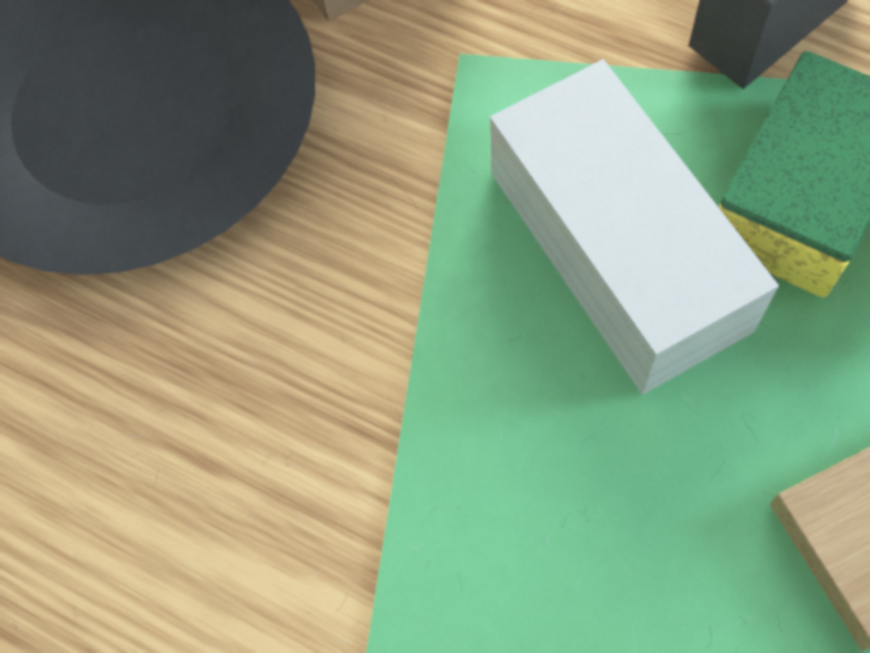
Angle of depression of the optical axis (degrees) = 66
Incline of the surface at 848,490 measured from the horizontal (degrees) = 0
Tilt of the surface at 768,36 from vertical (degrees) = 0
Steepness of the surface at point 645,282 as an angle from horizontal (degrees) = 0
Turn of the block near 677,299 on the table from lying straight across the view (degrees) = 61
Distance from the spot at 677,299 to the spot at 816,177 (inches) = 3
